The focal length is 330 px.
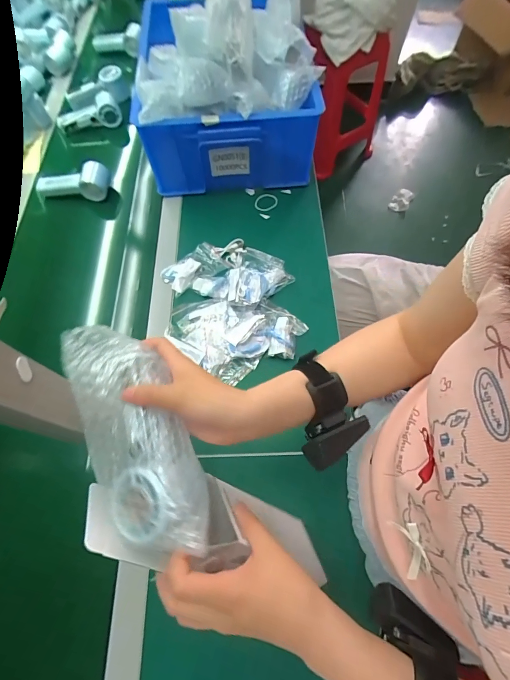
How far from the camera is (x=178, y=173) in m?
0.667

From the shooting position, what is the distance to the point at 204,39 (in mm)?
522

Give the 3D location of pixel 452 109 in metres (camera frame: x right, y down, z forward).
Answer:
(1.287, -1.501, 2.167)

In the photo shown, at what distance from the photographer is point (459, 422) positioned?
195 millimetres

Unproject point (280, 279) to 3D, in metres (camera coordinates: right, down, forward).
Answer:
(0.046, -0.112, 0.612)

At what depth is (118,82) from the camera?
79.5 centimetres

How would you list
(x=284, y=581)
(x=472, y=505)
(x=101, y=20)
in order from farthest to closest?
(x=101, y=20), (x=284, y=581), (x=472, y=505)

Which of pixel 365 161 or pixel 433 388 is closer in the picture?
pixel 433 388

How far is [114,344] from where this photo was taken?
0.980ft

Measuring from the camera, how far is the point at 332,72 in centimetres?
147.1

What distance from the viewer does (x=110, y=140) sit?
2.796ft

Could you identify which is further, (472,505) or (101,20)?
(101,20)

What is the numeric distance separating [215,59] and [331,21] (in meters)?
1.141

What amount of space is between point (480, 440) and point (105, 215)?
0.847 m

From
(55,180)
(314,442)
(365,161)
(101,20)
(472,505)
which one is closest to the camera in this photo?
(472,505)

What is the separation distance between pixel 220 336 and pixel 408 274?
1.030 meters

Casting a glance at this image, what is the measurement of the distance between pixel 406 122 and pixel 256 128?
6.969 ft

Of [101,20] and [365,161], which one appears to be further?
[365,161]

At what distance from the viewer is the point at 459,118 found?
2.113 meters

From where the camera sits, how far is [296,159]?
674 mm

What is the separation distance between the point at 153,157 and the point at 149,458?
58.3 centimetres

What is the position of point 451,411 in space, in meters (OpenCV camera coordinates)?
(0.119, 0.043, 0.202)

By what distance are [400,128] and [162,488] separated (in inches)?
98.63
